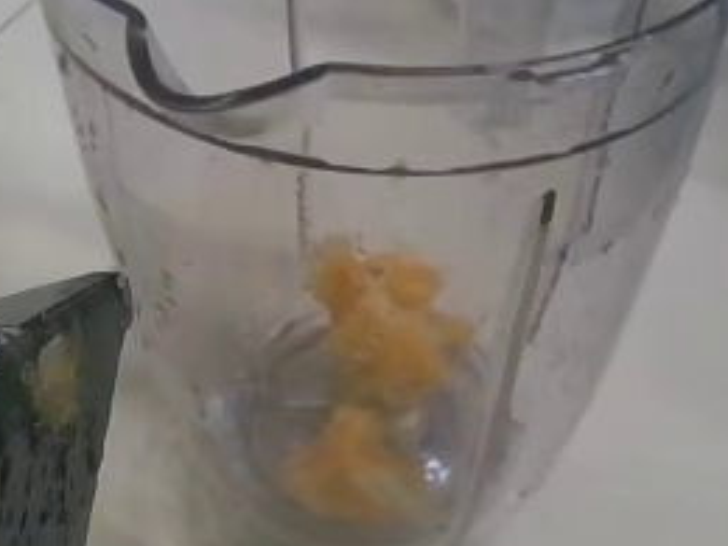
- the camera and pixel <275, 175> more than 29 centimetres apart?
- nope
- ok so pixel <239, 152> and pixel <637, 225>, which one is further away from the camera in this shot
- pixel <637, 225>
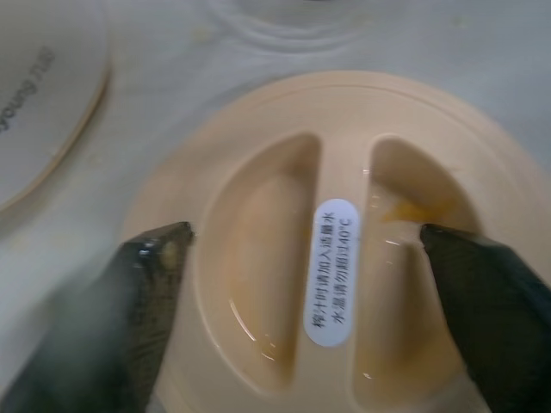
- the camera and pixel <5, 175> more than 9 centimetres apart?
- yep
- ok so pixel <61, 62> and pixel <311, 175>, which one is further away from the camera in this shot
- pixel <61, 62>
